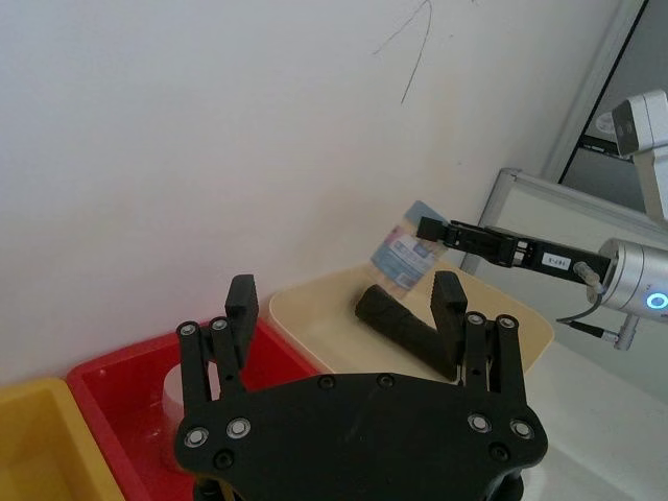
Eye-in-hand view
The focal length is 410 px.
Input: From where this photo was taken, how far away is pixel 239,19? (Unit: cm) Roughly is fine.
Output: Close to 31 cm.
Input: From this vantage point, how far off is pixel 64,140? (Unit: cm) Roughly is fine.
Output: Maybe 25 cm.
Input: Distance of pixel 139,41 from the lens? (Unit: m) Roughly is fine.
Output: Somewhere near 0.26 m.
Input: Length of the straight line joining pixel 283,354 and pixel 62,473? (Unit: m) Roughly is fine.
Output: I'd say 0.20 m.
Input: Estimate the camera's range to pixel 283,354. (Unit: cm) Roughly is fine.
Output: It's about 41 cm away.
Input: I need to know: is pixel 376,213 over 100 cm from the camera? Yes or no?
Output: No
